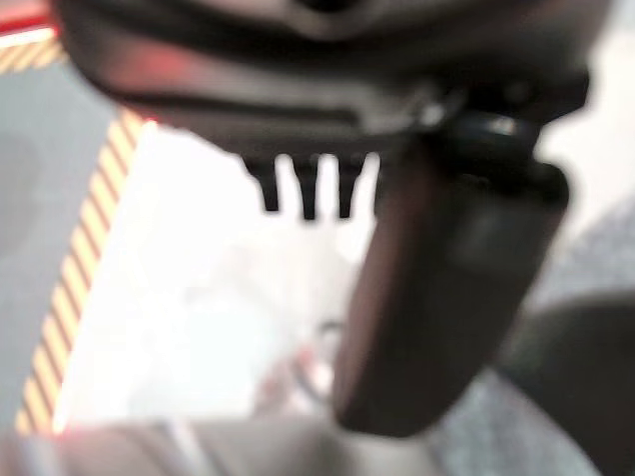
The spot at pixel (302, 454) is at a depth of 12.3 centimetres.
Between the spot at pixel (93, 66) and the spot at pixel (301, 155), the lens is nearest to the spot at pixel (93, 66).
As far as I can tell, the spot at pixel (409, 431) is 7.7 centimetres from the camera.
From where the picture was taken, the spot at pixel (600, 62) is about 50.2 centimetres away.
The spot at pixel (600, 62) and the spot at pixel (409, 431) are 71.6 centimetres apart.
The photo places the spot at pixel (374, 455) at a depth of 14.5 centimetres.
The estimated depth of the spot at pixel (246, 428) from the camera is 12.2 centimetres.
